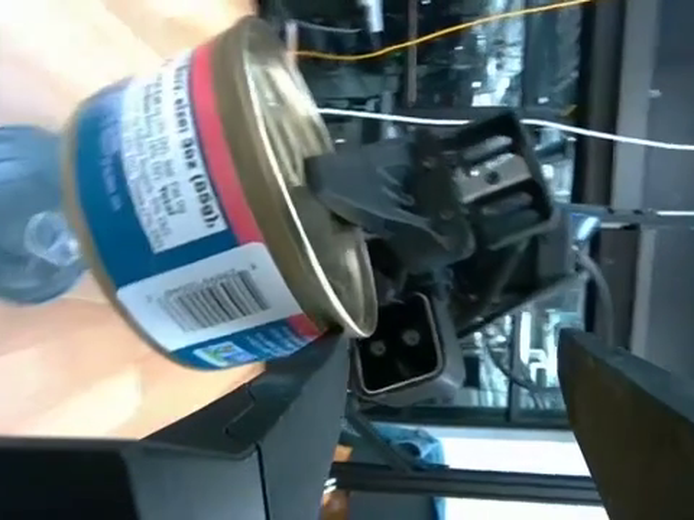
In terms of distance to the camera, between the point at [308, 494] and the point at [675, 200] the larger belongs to the point at [675, 200].
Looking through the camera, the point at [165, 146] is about 0.129 metres away.
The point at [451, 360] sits 0.226 metres from the camera.
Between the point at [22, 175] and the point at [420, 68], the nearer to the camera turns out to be the point at [22, 175].
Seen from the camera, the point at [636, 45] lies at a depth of 1.946 metres.
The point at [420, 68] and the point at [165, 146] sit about 3.007 metres from each other.
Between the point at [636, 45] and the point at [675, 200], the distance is 0.727 metres.
